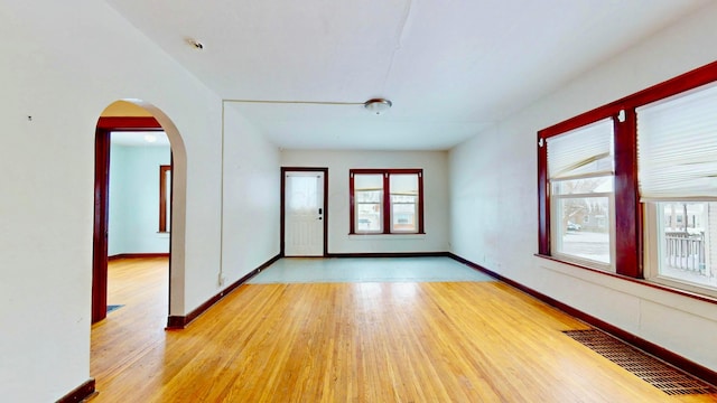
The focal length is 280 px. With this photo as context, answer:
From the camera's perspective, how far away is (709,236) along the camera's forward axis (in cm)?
194

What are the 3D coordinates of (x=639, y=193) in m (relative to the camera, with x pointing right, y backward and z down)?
(2.29, -2.31, -0.07)

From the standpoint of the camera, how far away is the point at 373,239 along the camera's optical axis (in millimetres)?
6523

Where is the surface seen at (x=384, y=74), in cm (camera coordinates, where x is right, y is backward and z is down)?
(26, -279, -125)

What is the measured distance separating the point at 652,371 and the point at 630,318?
49 cm

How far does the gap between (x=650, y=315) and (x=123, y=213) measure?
8.58 m

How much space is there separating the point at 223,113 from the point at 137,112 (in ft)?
2.82

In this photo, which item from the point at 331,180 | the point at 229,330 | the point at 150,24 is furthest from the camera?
the point at 331,180

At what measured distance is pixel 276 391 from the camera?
1.77 metres

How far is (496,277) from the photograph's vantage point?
4438mm

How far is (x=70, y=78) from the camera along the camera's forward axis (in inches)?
62.5

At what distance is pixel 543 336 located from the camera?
249 centimetres

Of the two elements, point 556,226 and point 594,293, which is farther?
point 556,226

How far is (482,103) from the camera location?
359 centimetres

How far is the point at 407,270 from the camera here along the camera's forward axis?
5086 millimetres

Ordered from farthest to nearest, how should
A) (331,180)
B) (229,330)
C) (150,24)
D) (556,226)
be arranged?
(331,180), (556,226), (229,330), (150,24)

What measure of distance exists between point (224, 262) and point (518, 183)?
4039 millimetres

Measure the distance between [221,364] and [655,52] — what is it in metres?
4.00

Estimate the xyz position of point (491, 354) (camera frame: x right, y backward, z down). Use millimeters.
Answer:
(1034, -2203, 1191)

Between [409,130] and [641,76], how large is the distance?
9.65 ft

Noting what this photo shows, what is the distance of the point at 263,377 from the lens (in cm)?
190
